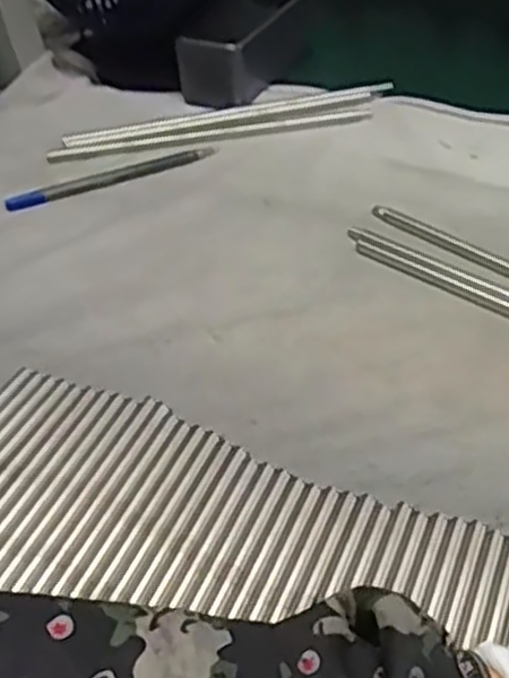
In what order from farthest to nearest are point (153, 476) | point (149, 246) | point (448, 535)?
point (149, 246) → point (153, 476) → point (448, 535)

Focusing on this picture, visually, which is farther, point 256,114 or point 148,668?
point 256,114

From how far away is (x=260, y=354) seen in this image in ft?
1.431

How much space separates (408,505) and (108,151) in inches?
14.63

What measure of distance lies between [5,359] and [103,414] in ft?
0.240

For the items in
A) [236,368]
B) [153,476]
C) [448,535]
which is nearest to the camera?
[448,535]

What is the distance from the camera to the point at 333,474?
14.81 inches

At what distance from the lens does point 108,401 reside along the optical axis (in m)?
0.415

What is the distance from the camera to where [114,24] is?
0.706 meters

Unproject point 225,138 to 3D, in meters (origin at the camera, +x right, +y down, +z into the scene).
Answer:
(-0.020, -0.143, 0.610)

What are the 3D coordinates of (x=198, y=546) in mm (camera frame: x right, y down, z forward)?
(-23, 86, 345)

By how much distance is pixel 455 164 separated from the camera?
556 millimetres

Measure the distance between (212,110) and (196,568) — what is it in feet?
1.283

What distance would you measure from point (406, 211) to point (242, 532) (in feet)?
0.832

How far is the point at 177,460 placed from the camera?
1.258 ft

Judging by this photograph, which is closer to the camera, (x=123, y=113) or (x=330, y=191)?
(x=330, y=191)

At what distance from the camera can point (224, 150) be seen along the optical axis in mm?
600

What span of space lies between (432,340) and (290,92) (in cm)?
28.7

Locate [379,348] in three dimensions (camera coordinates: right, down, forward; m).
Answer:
(0.064, 0.005, 0.425)

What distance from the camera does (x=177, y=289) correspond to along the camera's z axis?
0.486 metres

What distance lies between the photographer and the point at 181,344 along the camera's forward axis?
452mm

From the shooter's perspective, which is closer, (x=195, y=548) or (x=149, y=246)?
(x=195, y=548)

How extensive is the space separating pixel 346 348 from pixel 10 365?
175 millimetres
